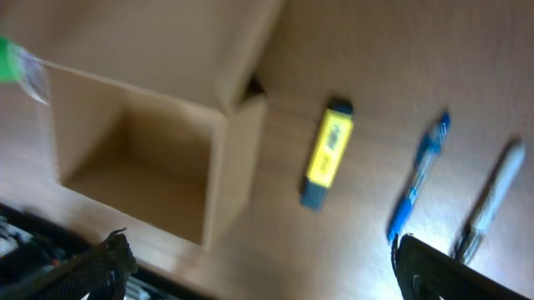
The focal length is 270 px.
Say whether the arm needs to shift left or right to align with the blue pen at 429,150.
right
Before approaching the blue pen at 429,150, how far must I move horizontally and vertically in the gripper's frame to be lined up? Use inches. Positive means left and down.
(-6.0, 1.3)
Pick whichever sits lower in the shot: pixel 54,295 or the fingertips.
pixel 54,295
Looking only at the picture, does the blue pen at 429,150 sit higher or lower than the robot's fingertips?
higher
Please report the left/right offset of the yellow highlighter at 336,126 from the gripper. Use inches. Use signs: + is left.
-2.7
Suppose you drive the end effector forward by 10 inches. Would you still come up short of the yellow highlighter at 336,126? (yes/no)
no
